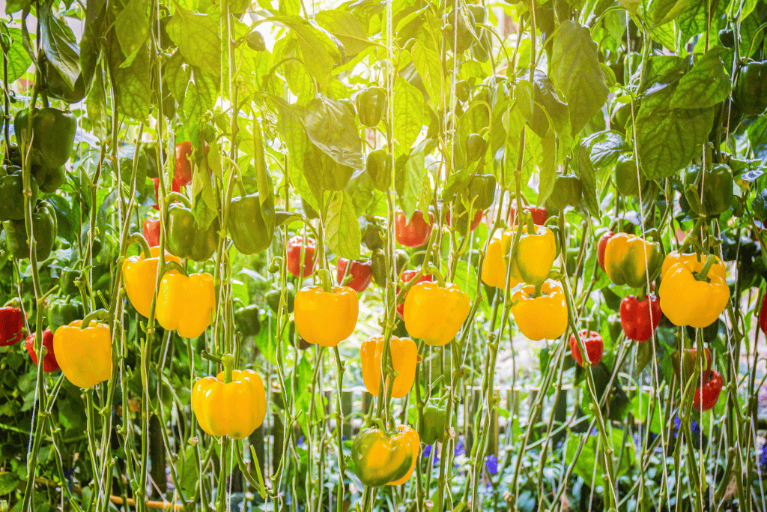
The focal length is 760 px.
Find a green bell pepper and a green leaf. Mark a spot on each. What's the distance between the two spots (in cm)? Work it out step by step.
Green bell pepper: at (189, 232), depth ≈ 92.8 cm
Green leaf: at (577, 73), depth ≈ 85.4 cm
Gap across the image ≈ 49.0 cm
Depth gap = 92.8 - 85.4 = 7.4 cm
Straight-line distance = √(gap across the image² + depth gap²) = √(49.0² + 7.4²) = 49.6 cm
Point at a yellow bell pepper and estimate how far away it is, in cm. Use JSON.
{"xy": [229, 402], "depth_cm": 89.0}
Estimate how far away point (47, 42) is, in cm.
92.1
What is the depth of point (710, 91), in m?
0.94
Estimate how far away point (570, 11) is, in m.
0.98
